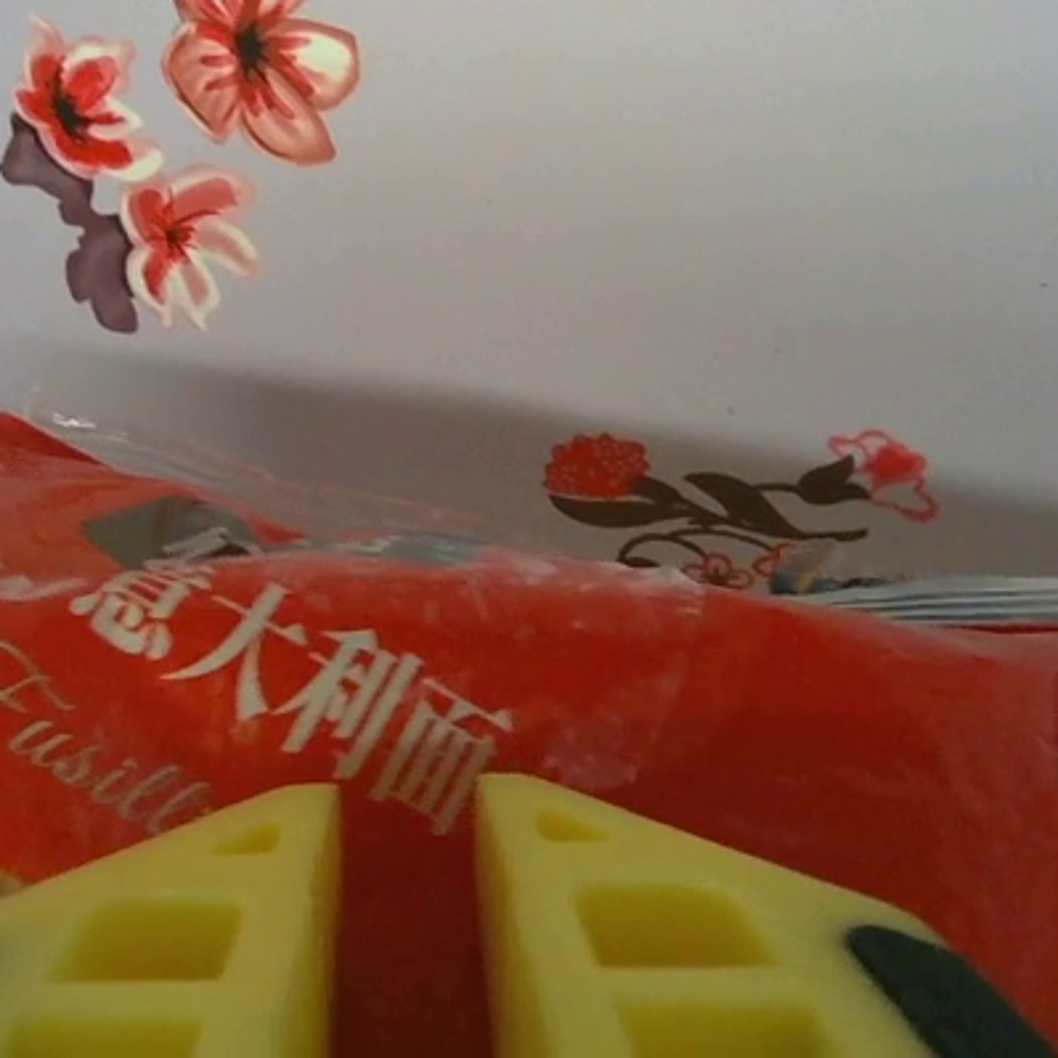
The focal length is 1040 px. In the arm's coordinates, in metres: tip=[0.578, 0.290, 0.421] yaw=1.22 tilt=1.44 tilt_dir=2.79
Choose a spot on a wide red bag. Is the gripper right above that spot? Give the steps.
Wide red bag: pixel (332, 664)
Going straight down, the gripper lands at: (408, 828)
Error right in the image ~ -0.008 m
Error up in the image ~ 0.015 m
Image right, in the arm's axes = (cos(yaw), sin(yaw)) = (cos(1.22), sin(1.22)) = (0.344, 0.939)
Image up, in the arm's axes = (-sin(yaw), cos(yaw)) = (-0.939, 0.344)
Move = error right * image right + error up * image up = -0.008 * (0.344, 0.939) + 0.015 * (-0.939, 0.344) = (-0.017, -0.002) m
Goal = tip + move = (0.578, 0.290) + (-0.017, -0.002) = (0.561, 0.288) m
Length of the move = sqrt((-0.017)**2 + (-0.002)**2) = 0.017 m
Lined up (within 0.02 m)? 0.017 < 0.02, so yes
